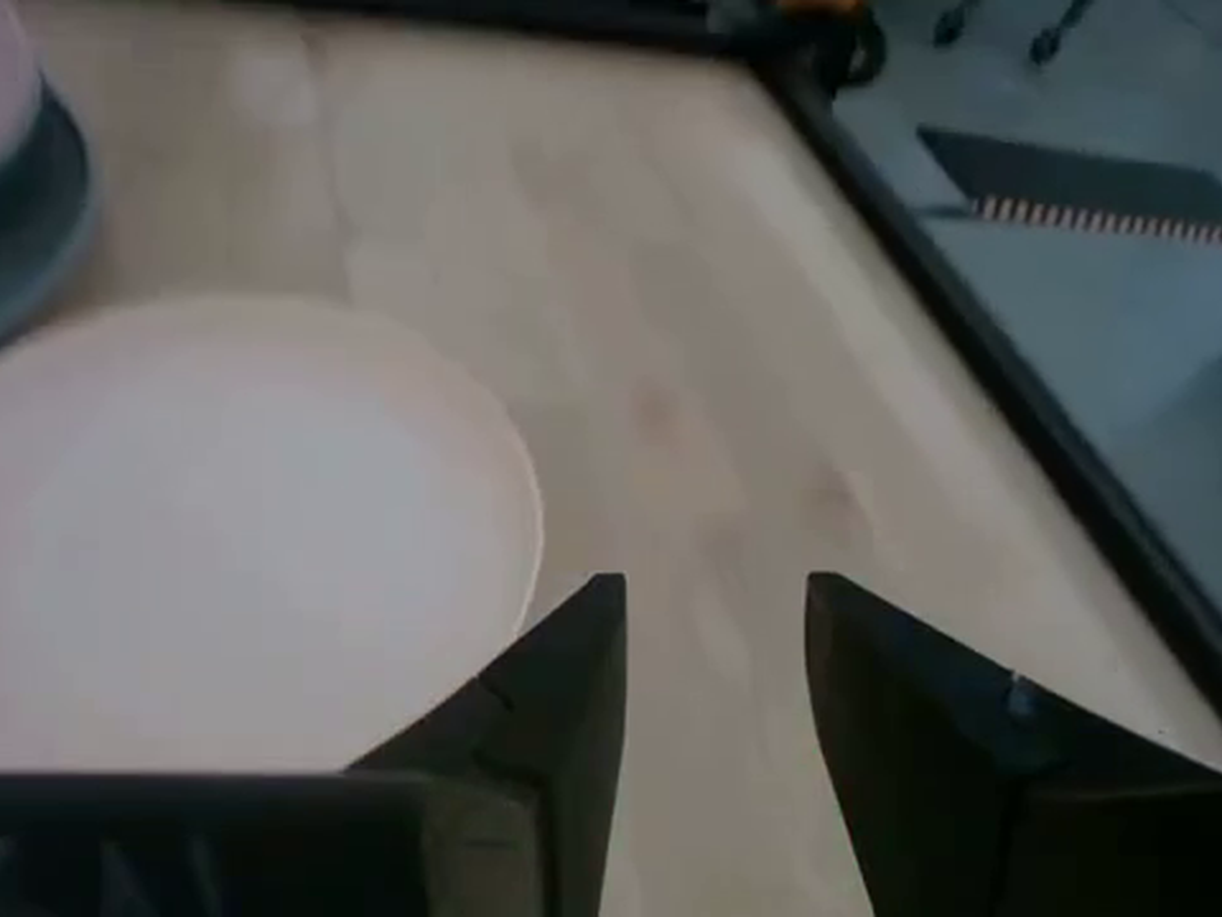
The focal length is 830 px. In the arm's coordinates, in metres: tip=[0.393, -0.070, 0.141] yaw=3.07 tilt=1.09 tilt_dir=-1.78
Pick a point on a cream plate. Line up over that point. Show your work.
Cream plate: at (197, 551)
Going straight down, the gripper lands at: (540, 875)
Gap right in the picture ≈ -0.108 m
Gap up in the picture ≈ 0.078 m
Picture right, in the arm's axes = (cos(yaw), sin(yaw)) = (cos(3.07), sin(3.07)) = (-0.997, 0.072)
Picture up, in the arm's axes = (-sin(yaw), cos(yaw)) = (-0.072, -0.997)
Move = gap right × picture right + gap up × picture up = -0.108 × (-0.997, 0.072) + 0.078 × (-0.072, -0.997) = (0.102, -0.086) m
Target = tip + move = (0.393, -0.070) + (0.102, -0.086) = (0.495, -0.156) m
Length of the move = √(0.102² + (-0.086)²) = 0.133 m
Lined up to begin with (within 0.02 m)? 0.133 ≥ 0.02, so no
